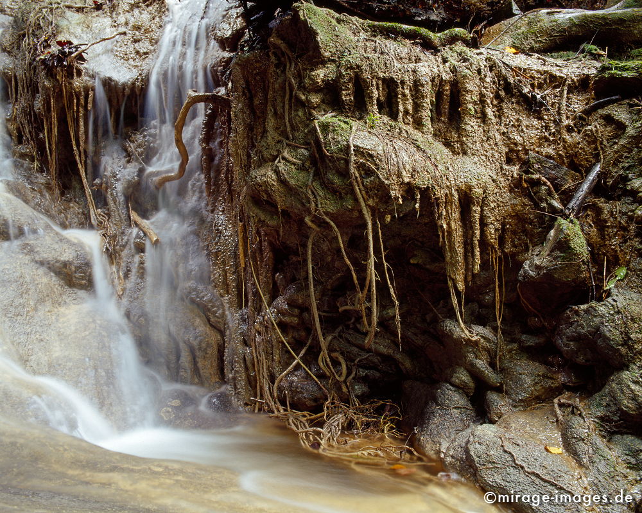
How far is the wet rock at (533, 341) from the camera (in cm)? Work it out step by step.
Edges: (517, 341), (548, 341)
True size ≈ 29.3 cm
Size in pixels = 548 − 517 = 31 px
Focal length ≈ 420 px
Distance = focal length × true size / size in pixels = 420 × 29.3 / 31 = 397.0 cm
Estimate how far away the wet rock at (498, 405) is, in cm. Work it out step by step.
Edges: (492, 390), (492, 423)
True size ≈ 30.2 cm
Size in pixels = 423 − 390 = 33 px
Distance = focal length × true size / size in pixels = 420 × 30.2 / 33 = 384.4 cm
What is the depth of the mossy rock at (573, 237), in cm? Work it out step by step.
Edges: (572, 219), (571, 261)
True size ≈ 36.0 cm
Size in pixels = √((572 − 571)² + (261 − 219)²) = 42 px
Distance = focal length × true size / size in pixels = 420 × 36.0 / 42 = 360.0 cm
